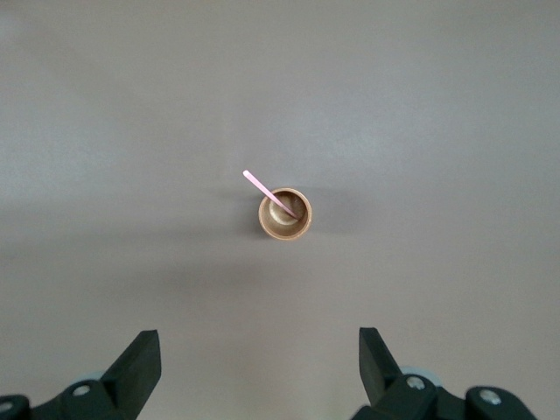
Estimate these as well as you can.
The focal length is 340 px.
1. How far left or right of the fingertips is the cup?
right by 2.0 cm
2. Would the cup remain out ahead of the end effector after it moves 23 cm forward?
yep
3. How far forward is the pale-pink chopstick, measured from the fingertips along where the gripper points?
36.6 cm
